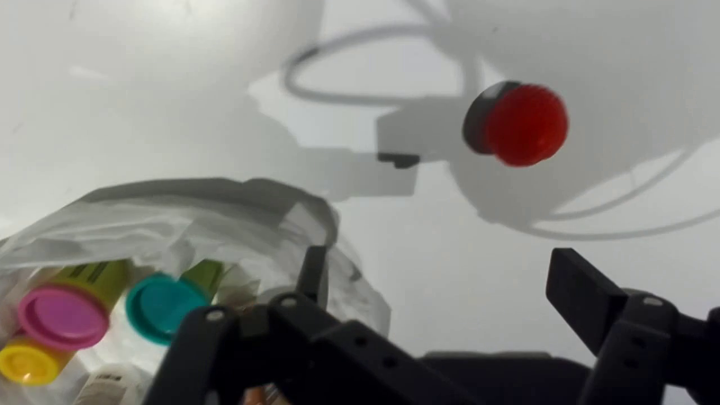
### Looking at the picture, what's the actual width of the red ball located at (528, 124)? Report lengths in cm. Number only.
5

